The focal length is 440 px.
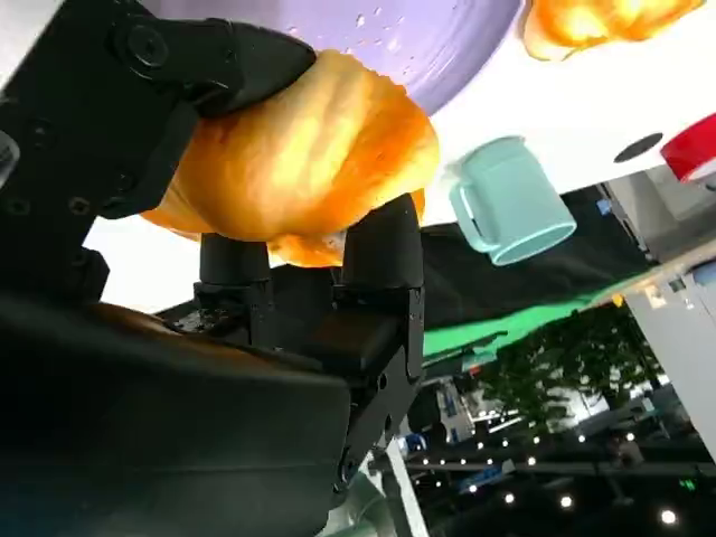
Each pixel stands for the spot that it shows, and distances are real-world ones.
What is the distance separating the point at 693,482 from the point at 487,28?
16.090ft

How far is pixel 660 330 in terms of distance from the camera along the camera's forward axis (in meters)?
2.21

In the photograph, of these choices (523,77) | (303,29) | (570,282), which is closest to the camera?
(303,29)

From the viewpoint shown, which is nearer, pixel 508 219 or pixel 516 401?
pixel 508 219

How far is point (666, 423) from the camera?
3.93m

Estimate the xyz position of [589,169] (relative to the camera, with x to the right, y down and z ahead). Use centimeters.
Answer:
(28.5, -12.8, 53.8)

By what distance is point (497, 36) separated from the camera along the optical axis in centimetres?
22.8

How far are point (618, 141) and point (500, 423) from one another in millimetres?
4292

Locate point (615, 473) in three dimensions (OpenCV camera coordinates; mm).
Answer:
(2384, 1865, 4018)

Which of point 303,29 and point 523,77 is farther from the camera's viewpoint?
point 523,77

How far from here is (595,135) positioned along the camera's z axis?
17.66 inches

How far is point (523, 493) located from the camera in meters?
4.23

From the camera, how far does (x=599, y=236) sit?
33.32 inches

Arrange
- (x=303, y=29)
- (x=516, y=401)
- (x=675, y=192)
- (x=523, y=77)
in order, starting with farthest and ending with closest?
(x=516, y=401) > (x=675, y=192) > (x=523, y=77) > (x=303, y=29)

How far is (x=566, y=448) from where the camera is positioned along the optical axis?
4196 mm

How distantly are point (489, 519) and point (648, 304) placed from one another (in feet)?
9.88

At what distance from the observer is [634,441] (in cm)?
402.1

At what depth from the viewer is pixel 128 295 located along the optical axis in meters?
0.41

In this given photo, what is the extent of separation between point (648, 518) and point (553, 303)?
13.694ft

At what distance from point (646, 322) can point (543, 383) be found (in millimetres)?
1609

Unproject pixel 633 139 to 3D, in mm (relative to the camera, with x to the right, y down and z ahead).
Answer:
(313, -153, 494)

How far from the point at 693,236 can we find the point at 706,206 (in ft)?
0.39

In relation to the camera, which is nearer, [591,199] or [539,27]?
[539,27]
